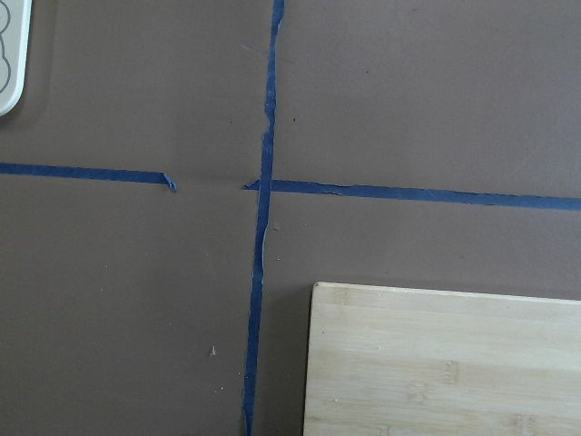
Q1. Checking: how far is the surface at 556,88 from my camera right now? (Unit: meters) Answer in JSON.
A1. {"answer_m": 0.351}

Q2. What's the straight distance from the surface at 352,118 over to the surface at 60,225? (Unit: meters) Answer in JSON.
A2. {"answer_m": 0.275}

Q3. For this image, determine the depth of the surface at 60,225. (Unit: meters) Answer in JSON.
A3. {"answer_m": 0.375}

